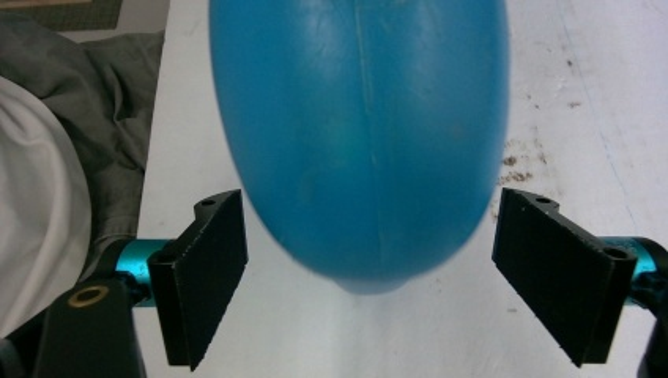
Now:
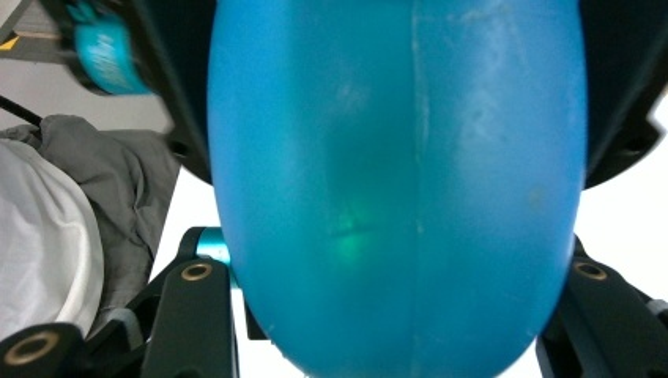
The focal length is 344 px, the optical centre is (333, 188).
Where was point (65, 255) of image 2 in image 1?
[36, 180]
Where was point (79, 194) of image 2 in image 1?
[43, 110]
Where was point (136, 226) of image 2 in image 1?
[120, 142]
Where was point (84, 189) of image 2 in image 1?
[48, 105]
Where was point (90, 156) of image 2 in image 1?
[44, 58]
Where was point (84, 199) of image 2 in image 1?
[50, 115]
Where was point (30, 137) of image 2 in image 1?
out of view
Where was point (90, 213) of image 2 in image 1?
[61, 130]
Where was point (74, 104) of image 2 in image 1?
hidden
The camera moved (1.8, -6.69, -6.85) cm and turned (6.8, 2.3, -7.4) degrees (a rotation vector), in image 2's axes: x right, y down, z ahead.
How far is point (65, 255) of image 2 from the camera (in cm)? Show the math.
Match in image 1: (36, 180)
Lens distortion: small
Corrected for the turn = (36, 180) rotated by (-6.8, -2.3, 7.4) degrees = (13, 181)
Parallax in y = 181 - 255 = -74 px
Pixels from centre = 181 - 188 = -7 px
Depth = (focal length * move down - pixels from centre * move ahead) / parallax = (344 * (-6.69) - (-7) * (-6.85)) / (-74) = (-2301.36 - 47.95) / (-74) = -2349.31 / (-74) = 31.7 cm
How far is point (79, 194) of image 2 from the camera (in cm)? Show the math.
Match in image 1: (43, 110)
Lens distortion: small
Corrected for the turn = (43, 110) rotated by (-6.8, -2.3, 7.4) degrees = (37, 112)
Parallax in y = 112 - 194 = -82 px
Pixels from centre = 112 - 188 = -76 px
Depth = (focal length * move down - pixels from centre * move ahead) / parallax = (344 * (-6.69) - (-76) * (-6.85)) / (-82) = (-2301.36 - 520.6) / (-82) = -2821.96 / (-82) = 34.4 cm
